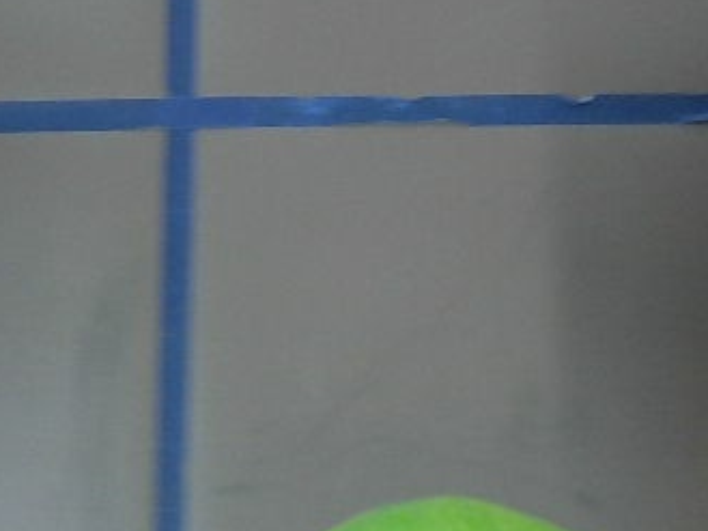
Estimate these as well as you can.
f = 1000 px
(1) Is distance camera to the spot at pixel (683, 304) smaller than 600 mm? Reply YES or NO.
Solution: YES
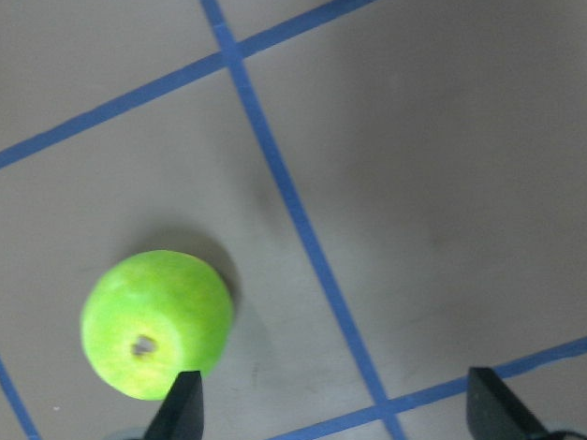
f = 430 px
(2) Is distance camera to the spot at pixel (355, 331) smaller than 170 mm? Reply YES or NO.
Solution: NO
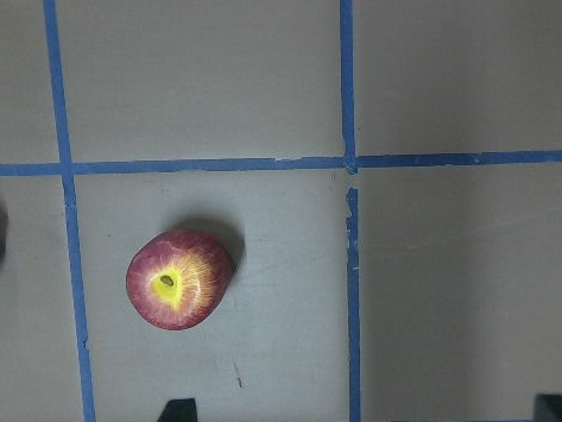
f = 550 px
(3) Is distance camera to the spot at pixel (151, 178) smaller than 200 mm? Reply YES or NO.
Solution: NO
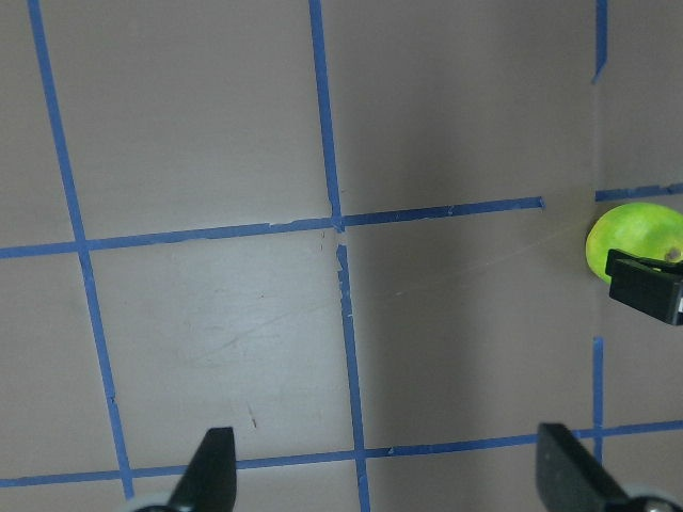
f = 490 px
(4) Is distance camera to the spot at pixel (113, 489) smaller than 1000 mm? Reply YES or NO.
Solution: YES
